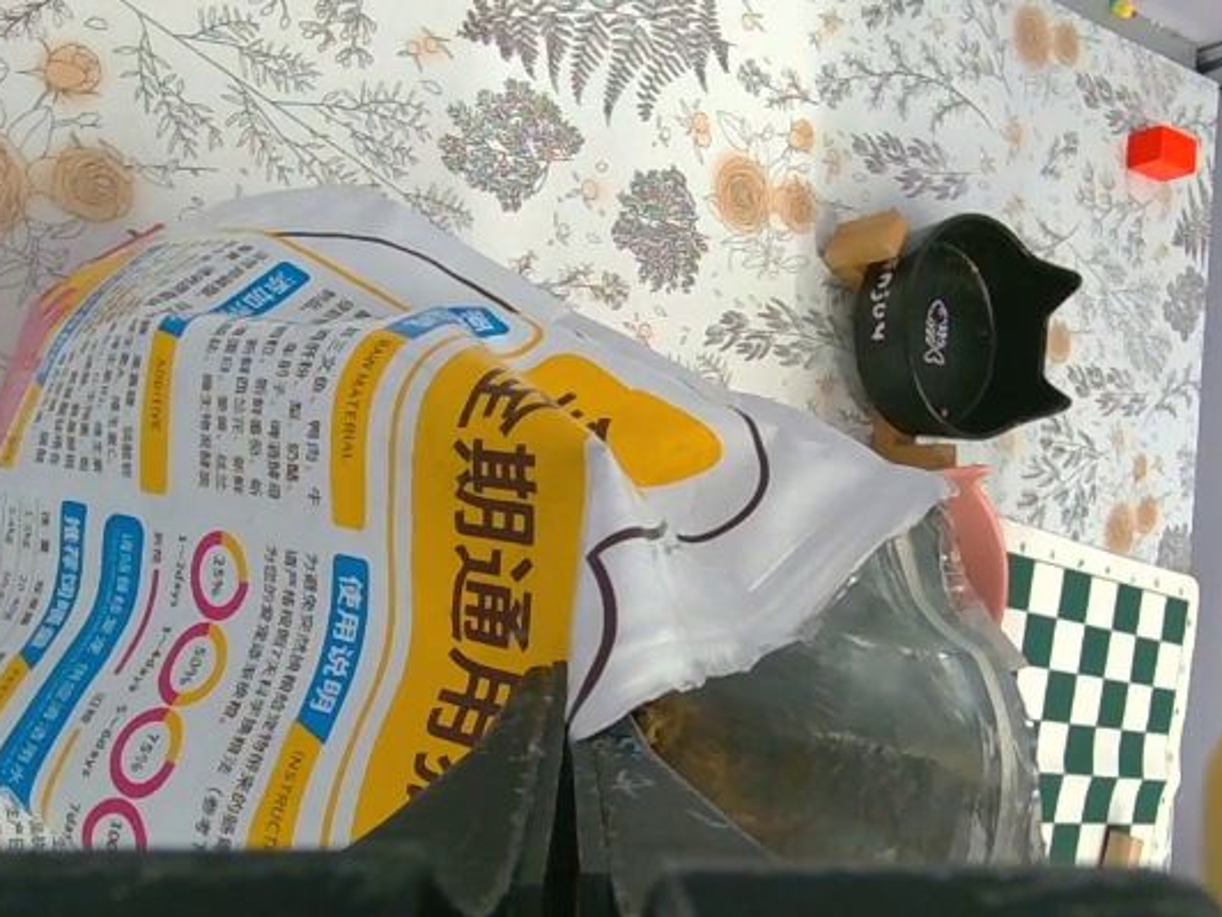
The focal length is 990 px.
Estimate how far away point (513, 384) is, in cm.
16.6
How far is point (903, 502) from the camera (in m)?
0.19
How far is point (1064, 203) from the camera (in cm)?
68.5
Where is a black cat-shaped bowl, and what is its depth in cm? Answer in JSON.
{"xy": [958, 299], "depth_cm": 58.8}
